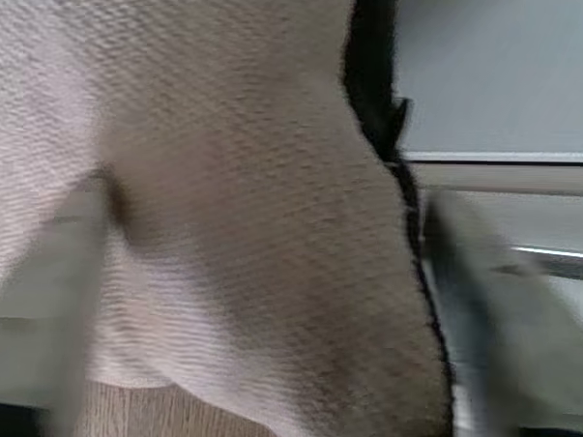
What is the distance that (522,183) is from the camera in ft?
0.645

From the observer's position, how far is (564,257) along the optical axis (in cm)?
18.9

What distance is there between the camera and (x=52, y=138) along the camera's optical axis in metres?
0.127

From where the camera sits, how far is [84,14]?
0.370 ft

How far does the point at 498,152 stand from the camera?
0.658 feet

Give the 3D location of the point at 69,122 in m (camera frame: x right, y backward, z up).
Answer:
(-0.045, -0.122, 0.019)

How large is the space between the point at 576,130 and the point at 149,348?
0.135m

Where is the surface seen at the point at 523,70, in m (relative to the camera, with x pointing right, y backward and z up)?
(0.066, -0.190, 0.043)

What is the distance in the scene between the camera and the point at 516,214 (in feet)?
0.649

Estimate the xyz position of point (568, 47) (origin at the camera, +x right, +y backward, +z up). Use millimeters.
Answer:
(75, -182, 47)

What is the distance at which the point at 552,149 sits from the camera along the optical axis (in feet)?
0.625

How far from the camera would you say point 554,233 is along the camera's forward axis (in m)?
0.191

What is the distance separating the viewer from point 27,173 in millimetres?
137
